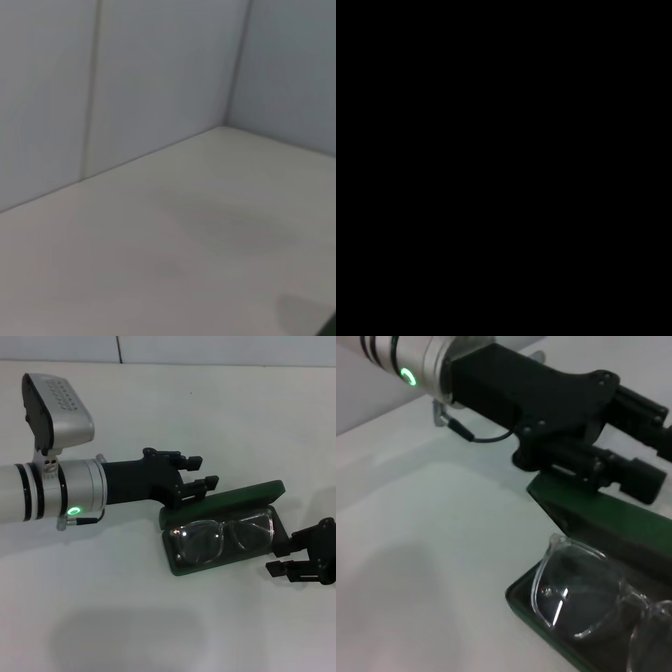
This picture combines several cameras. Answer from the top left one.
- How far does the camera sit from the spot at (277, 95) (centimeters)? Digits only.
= 80.5
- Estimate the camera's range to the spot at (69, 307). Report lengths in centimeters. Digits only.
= 33.9
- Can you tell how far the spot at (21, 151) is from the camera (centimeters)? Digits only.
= 43.9
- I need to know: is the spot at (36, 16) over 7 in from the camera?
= yes
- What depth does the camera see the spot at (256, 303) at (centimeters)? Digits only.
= 37.6
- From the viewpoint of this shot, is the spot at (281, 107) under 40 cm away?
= no
